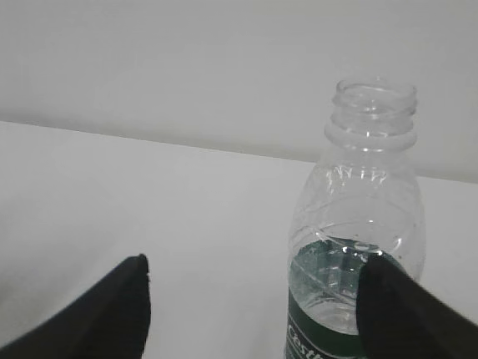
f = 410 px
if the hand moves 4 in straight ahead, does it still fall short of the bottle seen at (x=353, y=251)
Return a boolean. false
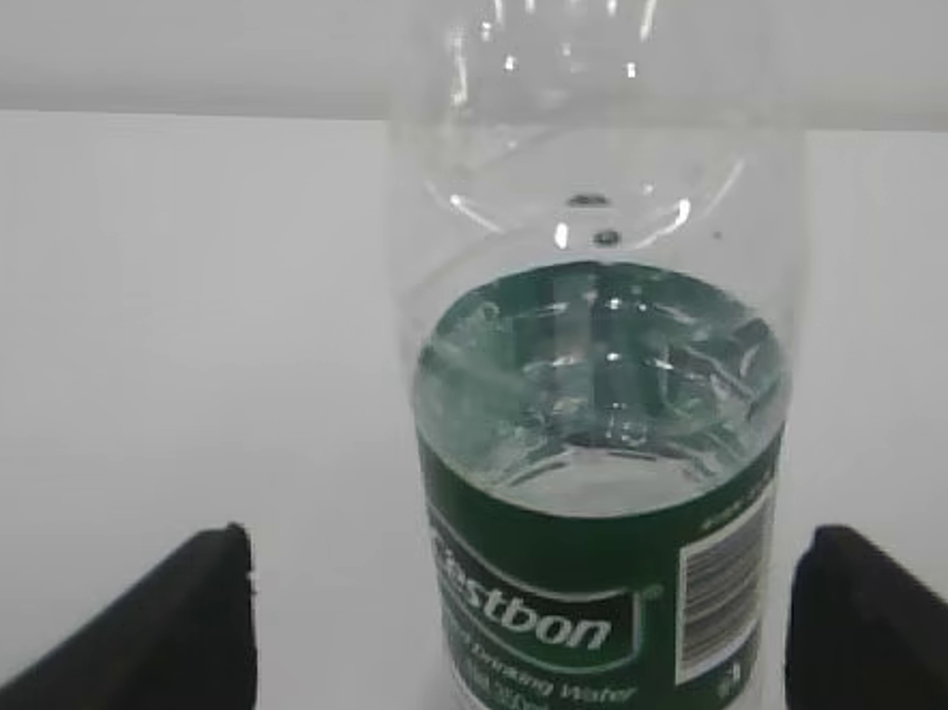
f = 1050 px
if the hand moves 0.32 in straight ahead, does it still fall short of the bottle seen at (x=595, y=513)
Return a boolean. true
